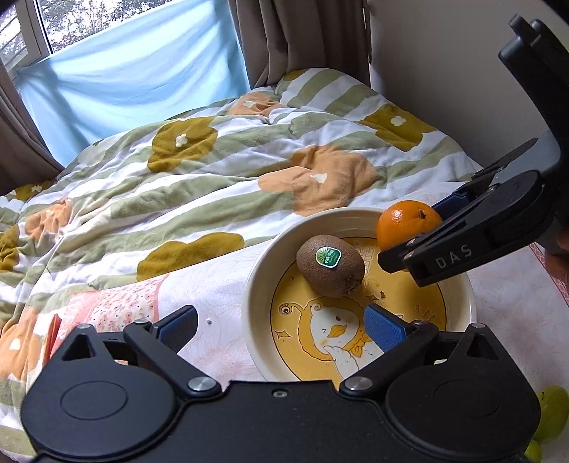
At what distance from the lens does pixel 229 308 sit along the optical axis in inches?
9.83

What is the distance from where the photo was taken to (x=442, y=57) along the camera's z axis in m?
0.641

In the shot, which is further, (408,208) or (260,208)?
(260,208)

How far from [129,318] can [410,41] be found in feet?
4.085

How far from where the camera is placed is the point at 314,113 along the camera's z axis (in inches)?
28.67

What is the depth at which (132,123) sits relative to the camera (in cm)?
111.2

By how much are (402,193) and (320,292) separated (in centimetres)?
44.2

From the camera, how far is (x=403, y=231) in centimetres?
18.5

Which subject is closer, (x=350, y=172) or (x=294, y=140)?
(x=350, y=172)

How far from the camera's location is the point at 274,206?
57.1cm

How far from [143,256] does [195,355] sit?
0.429 metres

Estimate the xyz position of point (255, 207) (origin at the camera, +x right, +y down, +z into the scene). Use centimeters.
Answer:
(-5.3, -8.8, 57.2)

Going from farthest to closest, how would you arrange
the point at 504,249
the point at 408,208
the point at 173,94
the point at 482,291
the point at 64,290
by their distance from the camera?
the point at 173,94 > the point at 64,290 > the point at 482,291 > the point at 408,208 > the point at 504,249

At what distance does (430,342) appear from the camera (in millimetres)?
80

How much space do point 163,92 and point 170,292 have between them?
1.243m

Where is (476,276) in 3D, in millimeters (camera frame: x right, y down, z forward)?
(211, 31, 228)

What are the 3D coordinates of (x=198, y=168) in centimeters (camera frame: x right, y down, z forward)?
(-22.9, -22.3, 70.3)

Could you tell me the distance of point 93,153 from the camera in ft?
2.917

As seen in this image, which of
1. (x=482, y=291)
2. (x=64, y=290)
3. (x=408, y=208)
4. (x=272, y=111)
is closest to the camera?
(x=408, y=208)

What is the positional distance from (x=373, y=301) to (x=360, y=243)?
0.065 metres

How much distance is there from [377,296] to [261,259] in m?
0.112

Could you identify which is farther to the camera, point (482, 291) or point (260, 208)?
point (260, 208)

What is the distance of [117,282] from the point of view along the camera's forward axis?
1.718ft
